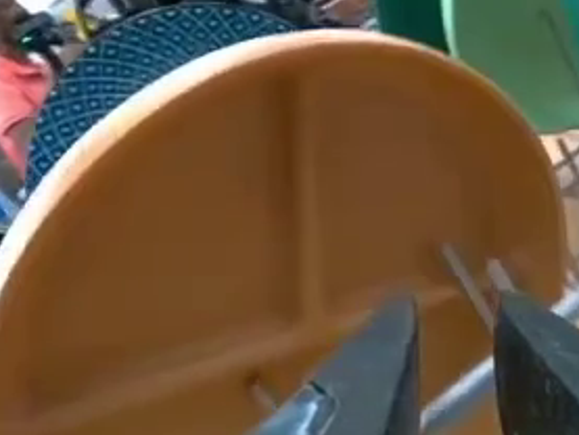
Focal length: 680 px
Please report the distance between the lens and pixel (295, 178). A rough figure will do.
Approximately 19 cm
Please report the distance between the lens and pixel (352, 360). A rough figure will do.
Approximately 8 cm
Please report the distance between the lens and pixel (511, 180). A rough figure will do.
Approximately 20 cm
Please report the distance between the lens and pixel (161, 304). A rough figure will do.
Approximately 19 cm
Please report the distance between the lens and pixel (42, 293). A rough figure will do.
Approximately 17 cm
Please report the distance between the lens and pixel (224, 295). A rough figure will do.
Approximately 20 cm
